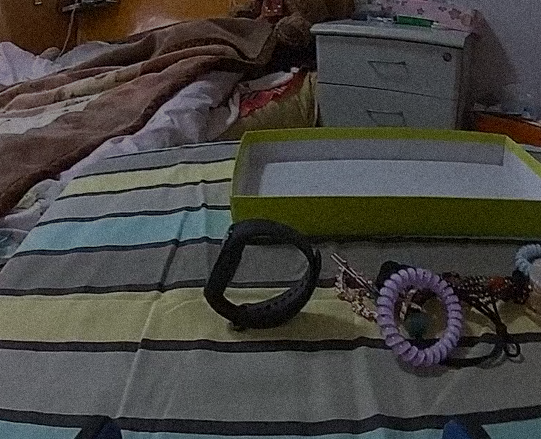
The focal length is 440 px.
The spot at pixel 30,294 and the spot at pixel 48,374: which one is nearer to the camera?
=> The spot at pixel 48,374 is in front.
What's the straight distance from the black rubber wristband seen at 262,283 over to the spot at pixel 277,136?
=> It's about 203 millimeters.
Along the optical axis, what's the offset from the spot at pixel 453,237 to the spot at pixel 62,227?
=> Something like 50 millimeters.
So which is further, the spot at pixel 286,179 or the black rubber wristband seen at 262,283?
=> The spot at pixel 286,179 sits farther back.
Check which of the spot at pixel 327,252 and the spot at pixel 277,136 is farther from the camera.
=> The spot at pixel 277,136, it's more distant.
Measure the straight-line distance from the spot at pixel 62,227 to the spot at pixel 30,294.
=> That's roughly 95 millimeters.
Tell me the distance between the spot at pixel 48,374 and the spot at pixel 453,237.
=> Around 292 millimeters, point to point.
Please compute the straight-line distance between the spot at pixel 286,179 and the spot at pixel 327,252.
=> My estimate is 119 millimeters.
